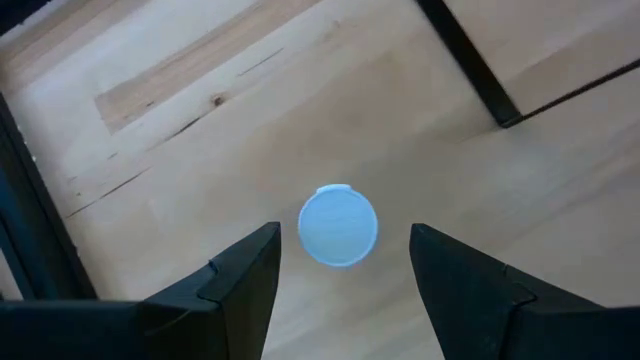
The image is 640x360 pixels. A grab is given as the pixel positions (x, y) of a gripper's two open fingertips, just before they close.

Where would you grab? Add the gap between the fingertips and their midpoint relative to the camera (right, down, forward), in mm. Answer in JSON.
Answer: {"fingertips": [[298, 183], [387, 257]], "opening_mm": 49, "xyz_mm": [9, 16, 139]}

